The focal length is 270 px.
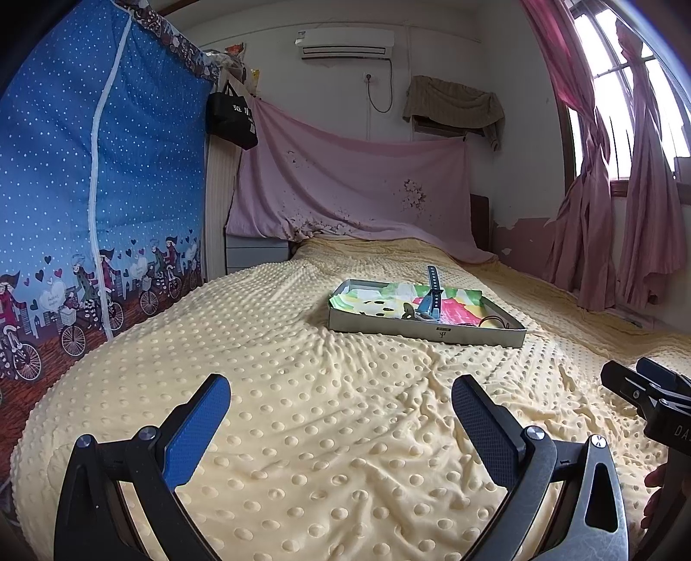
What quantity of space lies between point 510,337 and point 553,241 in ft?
3.836

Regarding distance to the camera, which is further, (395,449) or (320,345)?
(320,345)

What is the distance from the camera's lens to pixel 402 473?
169mm

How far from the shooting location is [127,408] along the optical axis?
0.163m

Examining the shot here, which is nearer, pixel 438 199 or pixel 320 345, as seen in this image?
pixel 320 345

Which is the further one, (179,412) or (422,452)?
(422,452)

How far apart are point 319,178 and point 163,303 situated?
1304mm

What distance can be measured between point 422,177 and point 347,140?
0.616 m

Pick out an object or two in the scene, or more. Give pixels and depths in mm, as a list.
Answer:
- dimpled yellow bedspread [302, 389]: 265 mm
- blue watch [432, 298]: 431 mm
- shallow grey metal tray [426, 335]: 391 mm

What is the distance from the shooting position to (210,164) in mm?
1220

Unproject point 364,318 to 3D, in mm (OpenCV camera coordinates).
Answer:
(34, 26, 396)

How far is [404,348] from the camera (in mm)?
356

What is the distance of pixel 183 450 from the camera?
0.208 ft

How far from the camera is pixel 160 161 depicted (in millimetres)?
746

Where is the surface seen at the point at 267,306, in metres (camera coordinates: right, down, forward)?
(-0.135, 0.010, 0.474)

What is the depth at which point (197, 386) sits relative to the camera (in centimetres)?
22.5

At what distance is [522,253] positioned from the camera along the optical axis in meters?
1.419

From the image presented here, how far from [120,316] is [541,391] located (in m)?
1.047
